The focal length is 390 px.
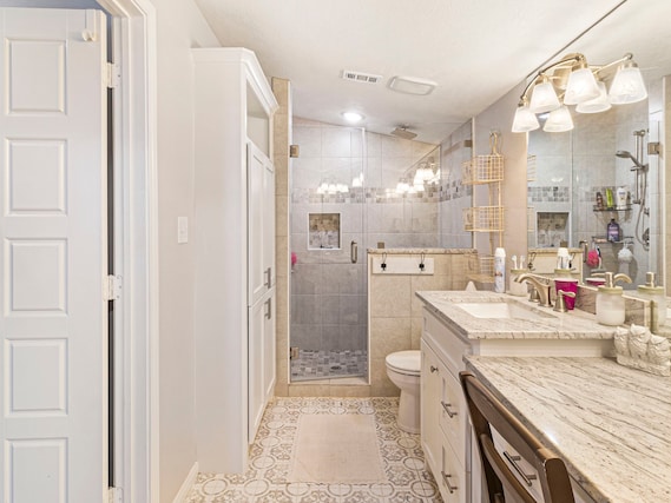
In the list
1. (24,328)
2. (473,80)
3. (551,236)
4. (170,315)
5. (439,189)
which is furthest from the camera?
(439,189)

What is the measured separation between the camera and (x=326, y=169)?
3.42 metres

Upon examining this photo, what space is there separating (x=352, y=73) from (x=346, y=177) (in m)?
0.98

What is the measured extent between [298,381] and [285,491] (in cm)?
115

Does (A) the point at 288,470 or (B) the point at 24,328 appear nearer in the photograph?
(B) the point at 24,328

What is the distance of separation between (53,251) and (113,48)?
2.52ft

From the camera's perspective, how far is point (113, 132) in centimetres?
142

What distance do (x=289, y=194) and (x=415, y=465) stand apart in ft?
6.25

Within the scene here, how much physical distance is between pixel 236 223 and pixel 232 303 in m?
0.40

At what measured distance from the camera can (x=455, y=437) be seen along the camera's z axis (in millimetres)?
1497

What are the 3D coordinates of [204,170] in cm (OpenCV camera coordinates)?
(-65, -40, 192)

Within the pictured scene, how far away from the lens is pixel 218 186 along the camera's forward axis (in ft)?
6.30

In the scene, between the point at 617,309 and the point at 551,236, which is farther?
the point at 551,236

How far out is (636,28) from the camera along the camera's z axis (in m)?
1.49

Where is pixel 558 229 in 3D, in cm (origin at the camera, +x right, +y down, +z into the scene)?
(107, -11, 195)

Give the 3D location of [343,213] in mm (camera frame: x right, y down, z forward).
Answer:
(67, -327, 3414)

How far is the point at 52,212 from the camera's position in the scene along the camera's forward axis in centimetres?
135

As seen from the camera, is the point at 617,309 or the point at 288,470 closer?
the point at 617,309

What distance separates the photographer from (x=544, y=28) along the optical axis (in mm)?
1840

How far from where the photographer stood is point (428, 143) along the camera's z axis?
3.38 metres

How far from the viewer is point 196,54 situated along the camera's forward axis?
1.89 metres

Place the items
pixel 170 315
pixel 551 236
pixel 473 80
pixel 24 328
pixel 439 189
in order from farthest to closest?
pixel 439 189 > pixel 473 80 > pixel 551 236 > pixel 170 315 > pixel 24 328

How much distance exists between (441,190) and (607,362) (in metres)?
2.22
